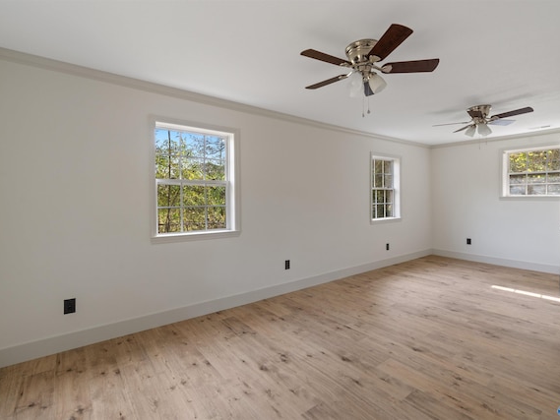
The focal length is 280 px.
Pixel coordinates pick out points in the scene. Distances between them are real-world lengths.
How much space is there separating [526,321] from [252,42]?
3.79m

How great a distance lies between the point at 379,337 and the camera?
266 centimetres

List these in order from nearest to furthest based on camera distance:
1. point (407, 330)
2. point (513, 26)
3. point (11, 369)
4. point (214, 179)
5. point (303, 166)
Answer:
1. point (513, 26)
2. point (11, 369)
3. point (407, 330)
4. point (214, 179)
5. point (303, 166)

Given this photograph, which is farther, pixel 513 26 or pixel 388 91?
pixel 388 91

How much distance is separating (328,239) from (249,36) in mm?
3122

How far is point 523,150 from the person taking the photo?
5.11m

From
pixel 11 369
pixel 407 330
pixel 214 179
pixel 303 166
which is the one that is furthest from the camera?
pixel 303 166

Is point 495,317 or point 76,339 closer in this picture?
point 76,339

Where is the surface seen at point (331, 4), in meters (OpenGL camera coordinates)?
(0.30, 1.21, -1.66)

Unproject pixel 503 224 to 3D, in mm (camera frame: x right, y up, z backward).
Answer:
(4239, -281, -5324)

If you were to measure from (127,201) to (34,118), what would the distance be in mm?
945

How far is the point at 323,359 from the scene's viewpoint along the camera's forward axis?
7.59ft

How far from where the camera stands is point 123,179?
2725 mm

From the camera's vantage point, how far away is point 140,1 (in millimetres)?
1647

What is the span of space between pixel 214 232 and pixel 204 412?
1847 millimetres

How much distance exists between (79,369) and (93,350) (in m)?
0.27

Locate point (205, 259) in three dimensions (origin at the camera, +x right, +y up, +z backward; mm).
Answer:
(-849, -561, -3227)

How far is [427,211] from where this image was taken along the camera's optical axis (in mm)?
6282

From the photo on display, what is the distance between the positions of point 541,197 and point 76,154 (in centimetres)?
677

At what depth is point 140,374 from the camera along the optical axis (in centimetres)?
215

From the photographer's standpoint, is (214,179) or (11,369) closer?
(11,369)

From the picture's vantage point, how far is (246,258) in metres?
3.54

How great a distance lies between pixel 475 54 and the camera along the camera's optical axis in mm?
2232
